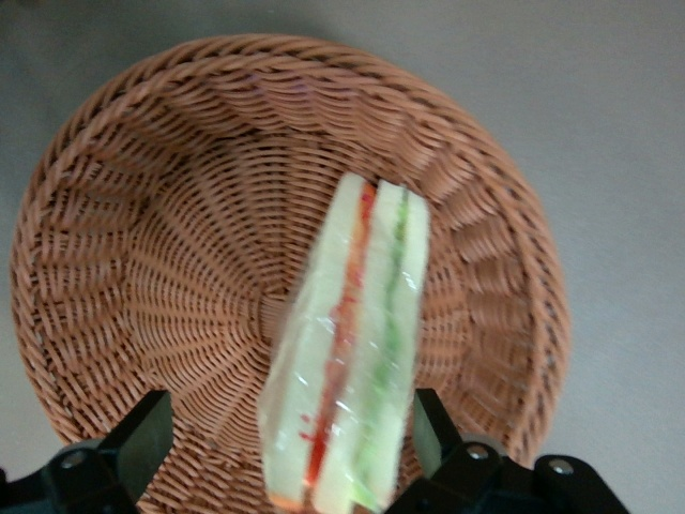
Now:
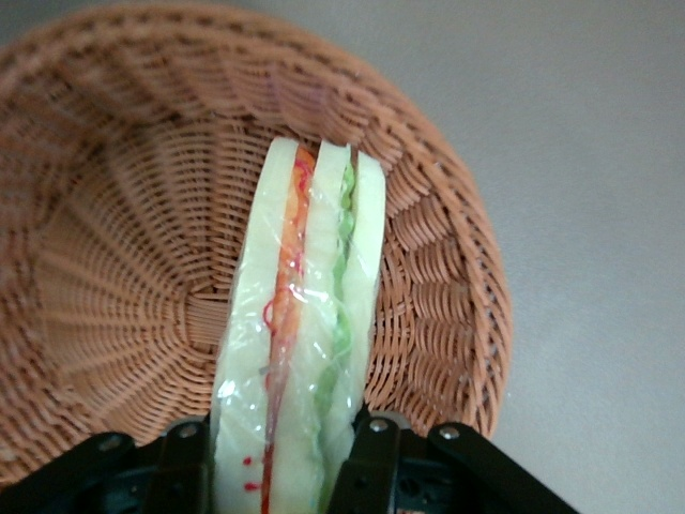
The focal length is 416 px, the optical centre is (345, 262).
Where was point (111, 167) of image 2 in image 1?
[196, 176]
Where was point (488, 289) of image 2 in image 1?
[548, 304]
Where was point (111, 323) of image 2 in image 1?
[192, 317]
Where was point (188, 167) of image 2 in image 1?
[265, 178]
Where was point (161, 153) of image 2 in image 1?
[240, 165]
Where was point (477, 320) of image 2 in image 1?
[536, 332]
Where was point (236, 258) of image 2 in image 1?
[306, 264]
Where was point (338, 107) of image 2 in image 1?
[412, 130]
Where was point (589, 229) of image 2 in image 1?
[649, 244]
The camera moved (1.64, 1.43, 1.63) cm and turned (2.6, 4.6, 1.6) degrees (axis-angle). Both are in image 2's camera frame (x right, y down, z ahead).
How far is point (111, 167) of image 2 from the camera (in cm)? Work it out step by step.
In image 1: (196, 176)
Lens distortion: small
Without the rotation = (196, 176) rotated by (-2.6, -4.6, -1.6) degrees = (156, 198)
Shift in x = 156 - 111 = 45 px
Pixels from centre = 156 - 345 = -189 px
Depth = (focal length * move right - pixels from centre * move ahead) / shift = (416 * 1.64 - (-189) * 1.63) / 45 = (682.24 - (-308.07)) / 45 = 990.31 / 45 = 22.0 cm
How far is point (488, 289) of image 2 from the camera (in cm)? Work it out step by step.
In image 1: (548, 304)
Lens distortion: small
Without the rotation = (548, 304) rotated by (-2.6, -4.6, -1.6) degrees = (510, 316)
Shift in y = 316 - 289 = 27 px
Pixels from centre = 316 - 262 = 54 px
Depth = (focal length * move down - pixels from centre * move ahead) / shift = (416 * 1.43 - 54 * 1.63) / 27 = (594.88 - 88.02) / 27 = 506.86 / 27 = 18.8 cm
